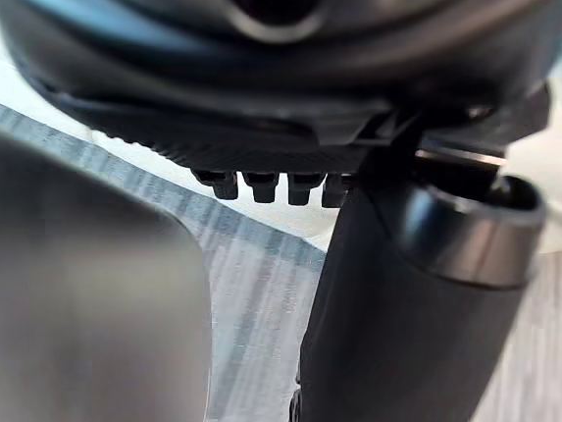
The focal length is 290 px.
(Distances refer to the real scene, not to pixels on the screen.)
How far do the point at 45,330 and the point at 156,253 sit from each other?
1.60 inches

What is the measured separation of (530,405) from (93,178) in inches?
43.57

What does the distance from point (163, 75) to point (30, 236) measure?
5.8 cm

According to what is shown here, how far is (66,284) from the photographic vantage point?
3.06 inches

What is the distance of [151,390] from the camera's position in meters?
0.093

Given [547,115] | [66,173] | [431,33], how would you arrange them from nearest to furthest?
1. [431,33]
2. [547,115]
3. [66,173]

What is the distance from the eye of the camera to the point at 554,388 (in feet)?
2.402

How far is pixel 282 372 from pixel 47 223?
2.359ft

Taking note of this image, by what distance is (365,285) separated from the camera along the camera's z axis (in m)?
0.055

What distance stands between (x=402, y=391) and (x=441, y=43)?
6.1 centimetres

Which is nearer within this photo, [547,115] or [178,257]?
[547,115]

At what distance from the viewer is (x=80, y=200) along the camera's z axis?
0.282ft

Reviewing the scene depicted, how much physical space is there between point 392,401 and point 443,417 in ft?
0.035

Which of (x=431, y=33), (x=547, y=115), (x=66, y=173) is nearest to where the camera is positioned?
(x=431, y=33)

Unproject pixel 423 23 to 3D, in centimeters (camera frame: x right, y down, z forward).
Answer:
(1.9, -2.4, 3.9)

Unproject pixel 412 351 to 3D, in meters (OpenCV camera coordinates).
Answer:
(0.025, 0.027, 0.052)

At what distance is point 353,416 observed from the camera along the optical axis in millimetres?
62

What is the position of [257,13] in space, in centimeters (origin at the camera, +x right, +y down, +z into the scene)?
(-0.3, -2.6, 4.1)

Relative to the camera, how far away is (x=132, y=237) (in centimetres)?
9.7

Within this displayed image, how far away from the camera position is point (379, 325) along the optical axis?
0.178ft

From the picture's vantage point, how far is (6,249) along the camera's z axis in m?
0.069

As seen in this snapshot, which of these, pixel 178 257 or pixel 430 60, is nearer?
pixel 430 60

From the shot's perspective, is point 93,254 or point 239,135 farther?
point 93,254
